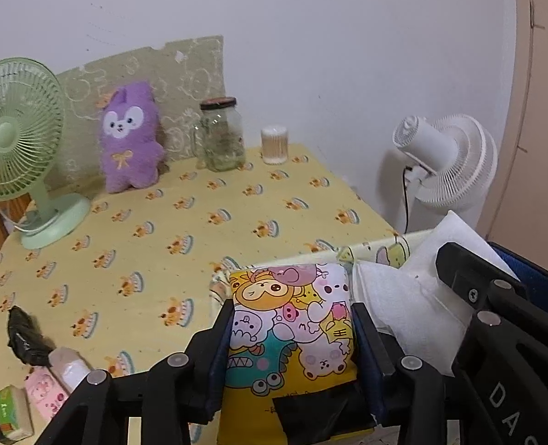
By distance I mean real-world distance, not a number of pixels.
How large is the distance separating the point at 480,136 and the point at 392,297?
2.149 feet

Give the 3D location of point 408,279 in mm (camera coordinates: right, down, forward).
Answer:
(62, 26, 119)

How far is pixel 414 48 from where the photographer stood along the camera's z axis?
0.62 metres

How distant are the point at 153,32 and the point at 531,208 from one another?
132.3 centimetres

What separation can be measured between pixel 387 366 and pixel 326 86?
68.6cm

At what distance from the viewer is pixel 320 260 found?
181 millimetres

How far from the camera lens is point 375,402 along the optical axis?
64mm

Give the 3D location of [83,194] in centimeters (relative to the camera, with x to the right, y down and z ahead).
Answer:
(-42.3, -6.6, 52.2)

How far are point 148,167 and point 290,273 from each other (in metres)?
0.49

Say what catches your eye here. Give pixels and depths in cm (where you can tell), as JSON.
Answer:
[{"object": "table", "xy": [198, 207], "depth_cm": 44.2}, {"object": "cartoon-printed tissue pack", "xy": [290, 327], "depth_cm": 9.5}, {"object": "glass jar", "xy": [221, 134]}, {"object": "green fan", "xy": [10, 143]}, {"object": "purple plush toy", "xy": [129, 138], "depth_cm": 47.9}, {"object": "small cotton-swab container", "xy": [275, 145], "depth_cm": 55.9}]

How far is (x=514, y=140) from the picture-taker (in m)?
0.77

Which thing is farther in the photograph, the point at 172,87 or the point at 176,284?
the point at 172,87

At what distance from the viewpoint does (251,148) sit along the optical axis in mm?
668

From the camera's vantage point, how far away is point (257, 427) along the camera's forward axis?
0.07 m

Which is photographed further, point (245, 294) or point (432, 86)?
point (432, 86)

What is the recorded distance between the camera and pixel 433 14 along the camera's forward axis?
561 mm

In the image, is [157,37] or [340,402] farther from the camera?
[157,37]

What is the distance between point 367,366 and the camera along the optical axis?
0.08 m
